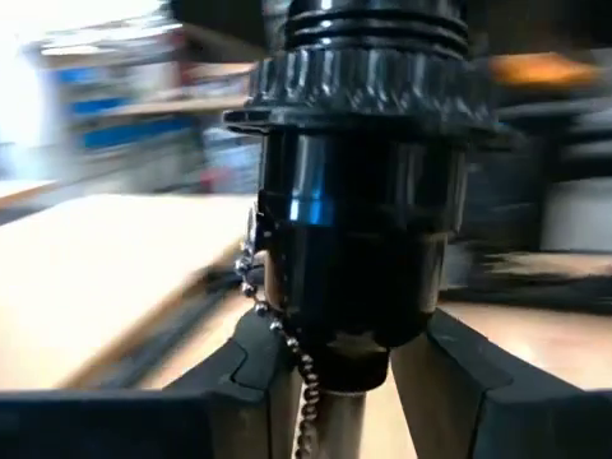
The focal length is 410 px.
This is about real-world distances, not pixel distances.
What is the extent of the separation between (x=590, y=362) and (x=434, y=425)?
475 mm

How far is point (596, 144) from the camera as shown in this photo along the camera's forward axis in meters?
0.769

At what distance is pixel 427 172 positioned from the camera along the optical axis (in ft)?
0.238

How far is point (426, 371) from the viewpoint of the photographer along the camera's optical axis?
3.00 inches

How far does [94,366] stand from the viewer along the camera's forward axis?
506 millimetres

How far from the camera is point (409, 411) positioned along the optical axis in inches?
3.43

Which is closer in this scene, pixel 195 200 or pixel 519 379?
pixel 519 379

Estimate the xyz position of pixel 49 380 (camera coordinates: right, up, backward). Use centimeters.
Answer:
(-30.6, -18.0, -48.6)

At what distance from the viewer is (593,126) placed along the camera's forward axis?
30.62 inches

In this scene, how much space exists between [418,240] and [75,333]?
2.070 feet

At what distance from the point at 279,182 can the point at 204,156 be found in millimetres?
3482

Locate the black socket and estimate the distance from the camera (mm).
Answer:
[360,191], 72 mm

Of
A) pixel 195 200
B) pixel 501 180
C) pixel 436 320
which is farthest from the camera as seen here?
pixel 195 200

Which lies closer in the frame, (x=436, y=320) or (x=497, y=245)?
(x=436, y=320)

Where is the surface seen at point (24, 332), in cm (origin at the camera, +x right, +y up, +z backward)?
(-41.2, -15.0, -59.9)

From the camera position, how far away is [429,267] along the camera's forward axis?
0.077 m

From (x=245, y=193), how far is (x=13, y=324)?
1.195m

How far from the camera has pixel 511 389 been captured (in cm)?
5.7
